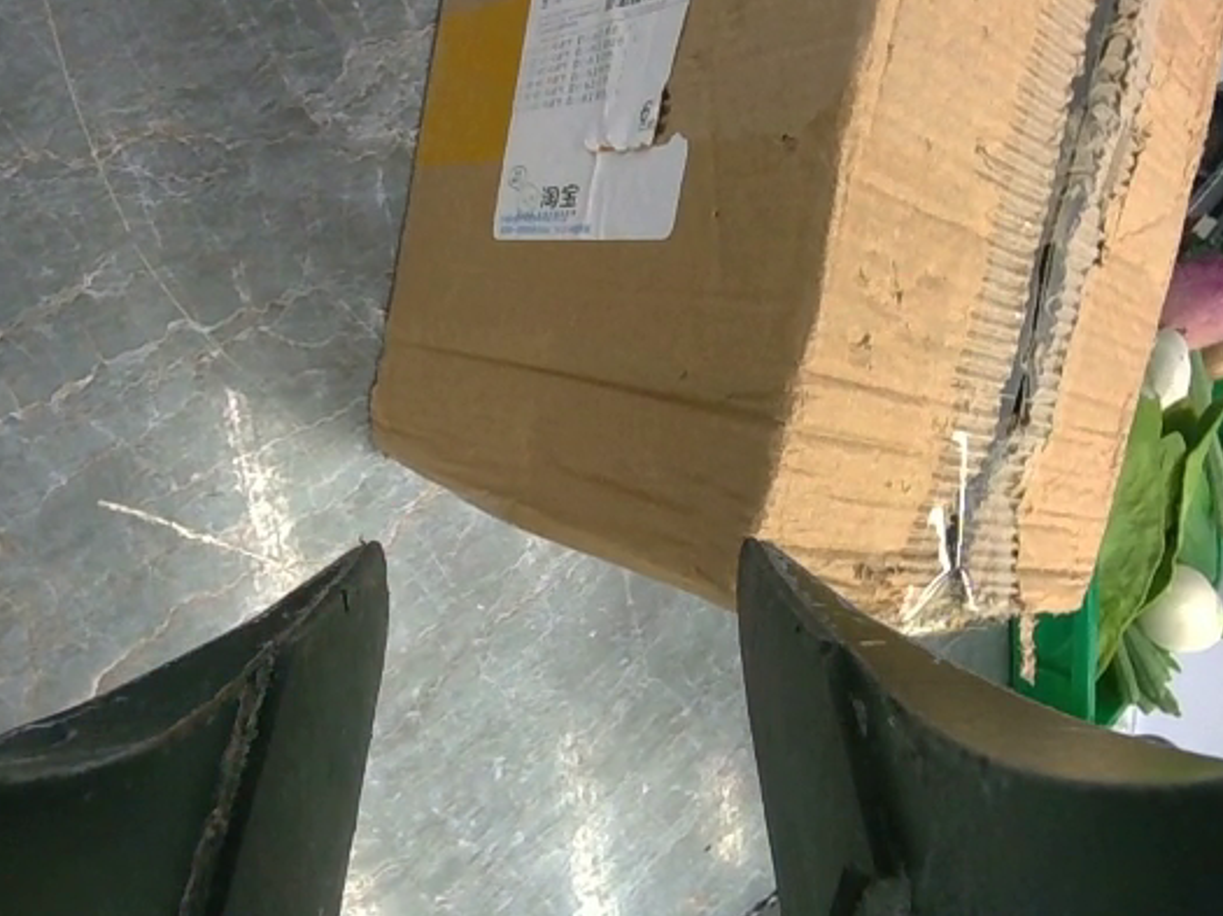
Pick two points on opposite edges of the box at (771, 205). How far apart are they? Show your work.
Real size ~ 22.5 cm
Edge pixels: (420, 143), (1168, 276)
Apparent size = sqrt((1168 - 420)**2 + (276 - 143)**2) = 760 px
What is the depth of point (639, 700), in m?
0.421
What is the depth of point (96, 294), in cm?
25.0
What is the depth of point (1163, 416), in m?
0.551
